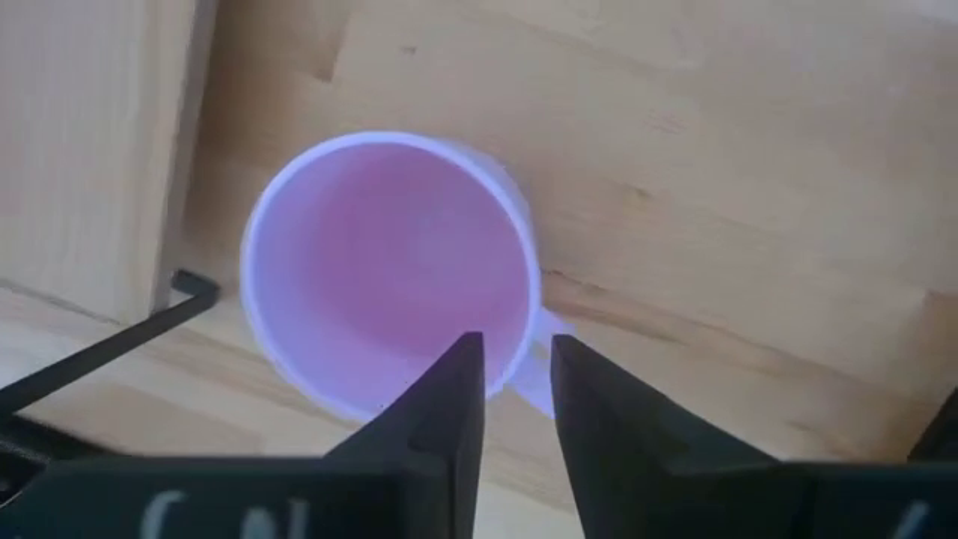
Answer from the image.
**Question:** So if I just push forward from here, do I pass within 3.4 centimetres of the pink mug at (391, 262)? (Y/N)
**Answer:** N

